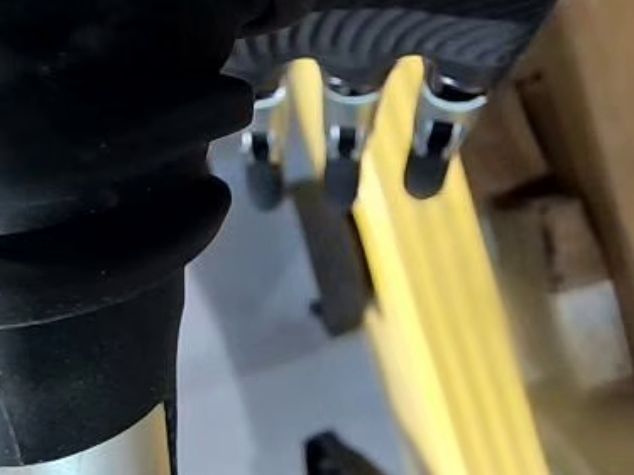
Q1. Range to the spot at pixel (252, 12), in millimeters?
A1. 69 millimeters.

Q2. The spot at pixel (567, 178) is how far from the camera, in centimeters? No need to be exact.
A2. 49 centimeters.

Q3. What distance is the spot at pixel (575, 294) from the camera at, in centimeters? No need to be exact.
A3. 47 centimeters.

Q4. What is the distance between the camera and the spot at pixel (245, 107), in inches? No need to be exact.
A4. 3 inches.

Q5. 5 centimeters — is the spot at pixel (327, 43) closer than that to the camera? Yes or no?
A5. No.

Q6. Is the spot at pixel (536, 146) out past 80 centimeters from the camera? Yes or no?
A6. No.

